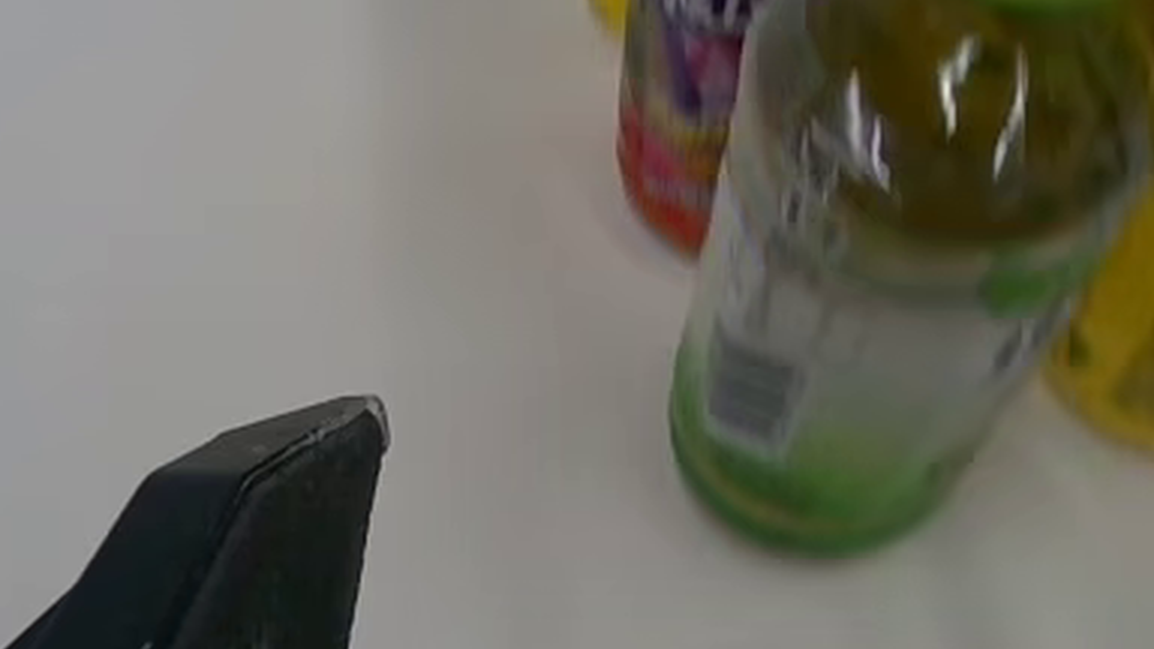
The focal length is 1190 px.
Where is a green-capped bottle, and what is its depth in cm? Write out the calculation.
Pixel: (942, 136)
Endpoints: (740, 100), (1137, 188)
Span in pixels = √((1137 - 740)² + (188 - 100)²) = 407 px
Actual span ≈ 5.7 cm
Distance = focal length × actual span / span in pixels = 1190 × 5.7 / 407 = 16.7 cm
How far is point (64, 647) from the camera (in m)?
0.062
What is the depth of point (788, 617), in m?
0.232
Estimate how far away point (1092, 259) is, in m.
0.170
